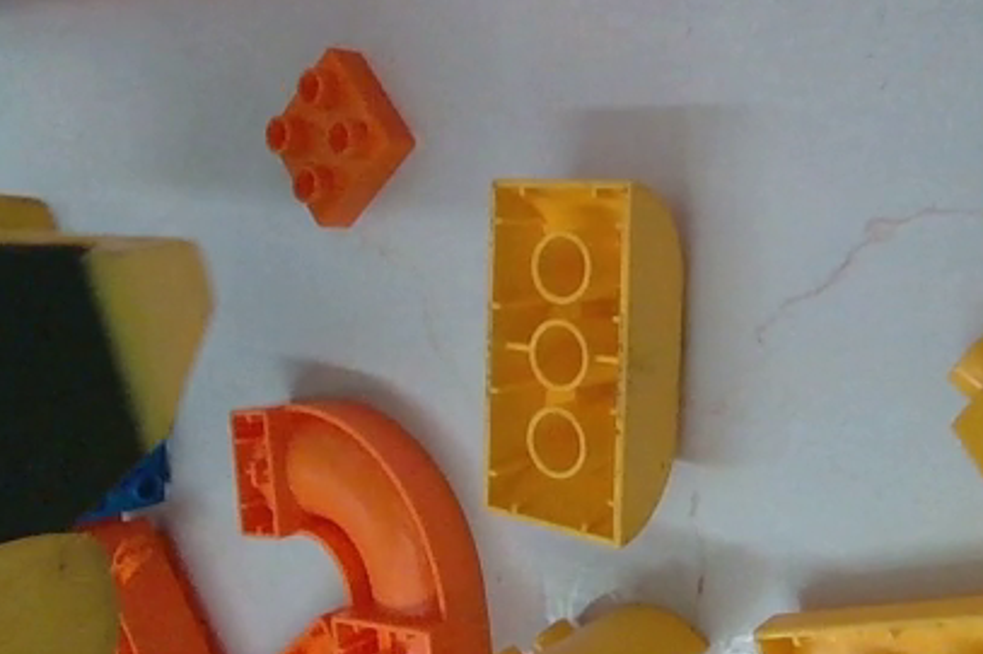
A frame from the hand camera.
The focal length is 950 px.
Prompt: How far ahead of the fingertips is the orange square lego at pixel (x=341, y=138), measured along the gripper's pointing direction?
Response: 14.2 cm

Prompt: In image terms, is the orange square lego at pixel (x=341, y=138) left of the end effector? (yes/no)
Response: yes

